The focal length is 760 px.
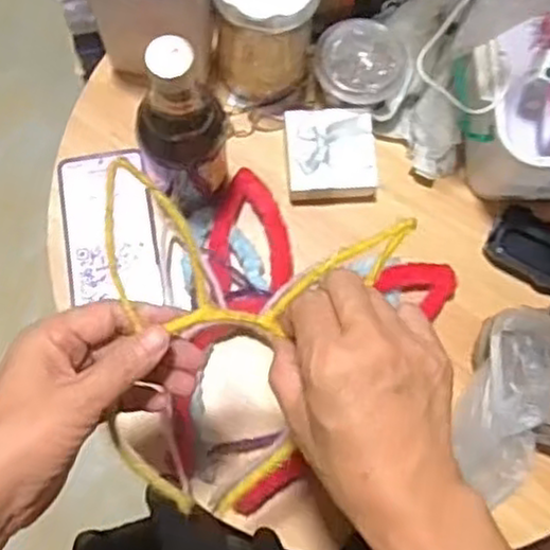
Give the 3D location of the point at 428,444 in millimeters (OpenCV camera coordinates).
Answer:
(70, 77, 362)

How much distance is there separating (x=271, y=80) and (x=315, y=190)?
0.361ft

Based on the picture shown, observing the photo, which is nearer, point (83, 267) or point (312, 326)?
point (312, 326)

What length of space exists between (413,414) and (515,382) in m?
0.260

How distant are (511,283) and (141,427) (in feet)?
1.099

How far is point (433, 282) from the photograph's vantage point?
0.643 metres

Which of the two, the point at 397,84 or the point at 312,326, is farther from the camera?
the point at 397,84

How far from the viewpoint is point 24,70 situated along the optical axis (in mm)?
1321

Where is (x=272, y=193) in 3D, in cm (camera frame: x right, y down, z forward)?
(-0.2, -7.4, 67.9)

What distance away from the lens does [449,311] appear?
2.160ft

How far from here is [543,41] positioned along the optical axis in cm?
59.0

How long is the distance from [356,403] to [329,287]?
62 millimetres

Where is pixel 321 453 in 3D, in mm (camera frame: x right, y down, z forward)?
(21, 82, 364)

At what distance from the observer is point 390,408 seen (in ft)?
1.167

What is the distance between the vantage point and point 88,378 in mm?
365

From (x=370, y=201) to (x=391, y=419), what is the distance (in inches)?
13.85

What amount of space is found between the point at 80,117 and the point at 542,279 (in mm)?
431

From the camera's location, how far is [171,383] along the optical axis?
1.344 ft

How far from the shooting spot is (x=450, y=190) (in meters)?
0.676

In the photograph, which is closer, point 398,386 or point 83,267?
point 398,386

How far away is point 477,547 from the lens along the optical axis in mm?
346
